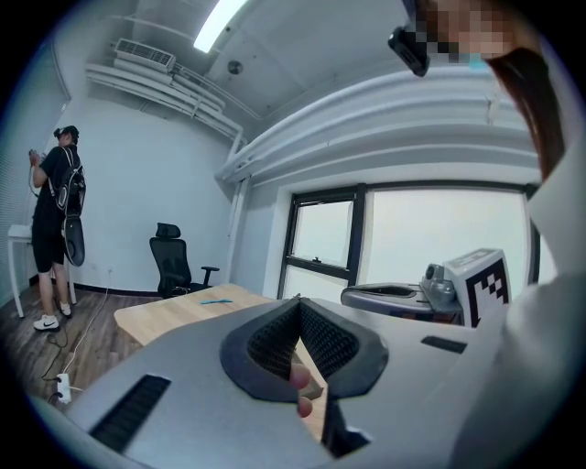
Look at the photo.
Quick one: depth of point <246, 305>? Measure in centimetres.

Point <246, 305> sits about 68.5 cm away.

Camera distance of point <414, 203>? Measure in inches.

Somewhere near 38.8 in.

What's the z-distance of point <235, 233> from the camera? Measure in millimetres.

About 1884 mm from the camera.

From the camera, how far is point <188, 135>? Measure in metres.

Estimated at 1.545 m.

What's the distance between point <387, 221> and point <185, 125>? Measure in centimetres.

About 301.0 cm, straight-line.

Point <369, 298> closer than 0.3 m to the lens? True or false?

true

